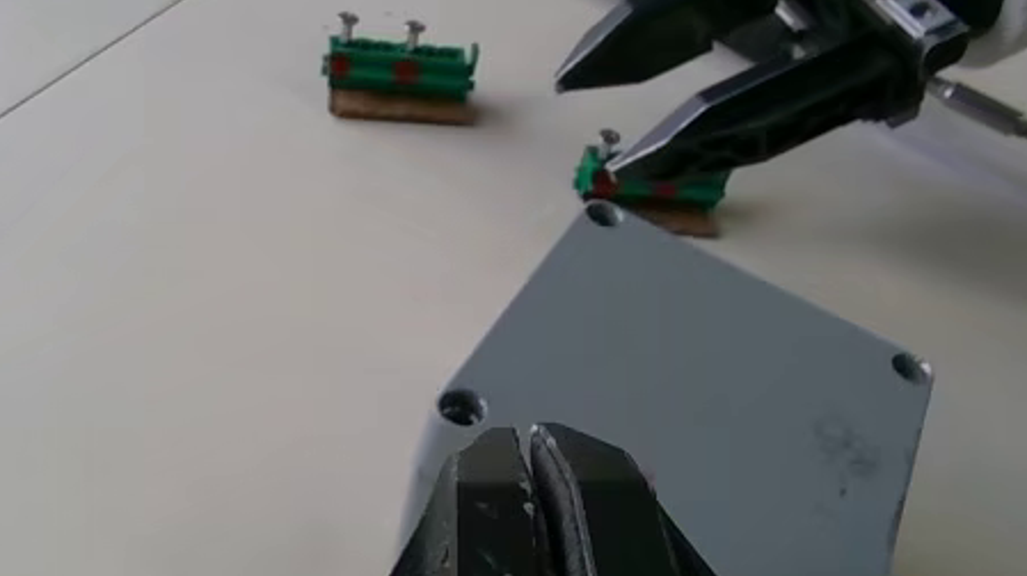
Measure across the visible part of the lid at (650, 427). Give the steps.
Physical size ≈ 7.9 cm
Edges: (466, 359), (899, 520)
Apparent size = sqrt((899 - 466)^2 + (520 - 359)^2) = 462 px
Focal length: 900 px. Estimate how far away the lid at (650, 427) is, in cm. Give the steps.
Depth = focal length * physical size / apparent size = 900 * 7.9 / 462 = 15.4 cm
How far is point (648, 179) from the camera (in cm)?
25.6
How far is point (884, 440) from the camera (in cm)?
16.3
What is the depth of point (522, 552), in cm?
6.9
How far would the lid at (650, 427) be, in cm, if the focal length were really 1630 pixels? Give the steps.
Depth = focal length * physical size / apparent size = 1630 * 7.9 / 462 = 27.9 cm
